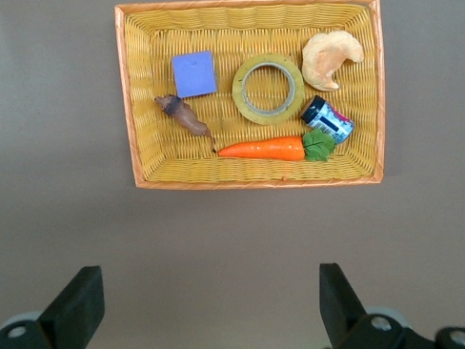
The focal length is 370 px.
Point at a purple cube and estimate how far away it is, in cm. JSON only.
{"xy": [193, 75], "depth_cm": 55.8}
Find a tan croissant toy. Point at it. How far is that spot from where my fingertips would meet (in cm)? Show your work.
Where the fingertips would meet: at (212, 270), depth ≈ 16.4 cm
Tan croissant toy: at (332, 58), depth ≈ 56.0 cm
Ahead = object depth - fingertip depth = 56.0 - 16.4 = 39.6 cm
Right of the fingertips ≈ 15.6 cm
Down from the fingertips ≈ -17.7 cm
Distance = √(ahead² + right² + down²) = √(39.6² + 15.6² + (-17.7)²) = 46.1 cm
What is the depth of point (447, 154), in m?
0.630
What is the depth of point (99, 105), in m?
0.635
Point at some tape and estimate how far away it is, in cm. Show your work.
Location: (240, 89)
Edge pixels: (232, 89), (304, 89)
Size in pixels = 304 - 232 = 72 px
Actual size ≈ 11.2 cm
Depth = focal length · actual size / size in pixels = 370 · 11.2 / 72 = 57.6 cm
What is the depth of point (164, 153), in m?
0.636
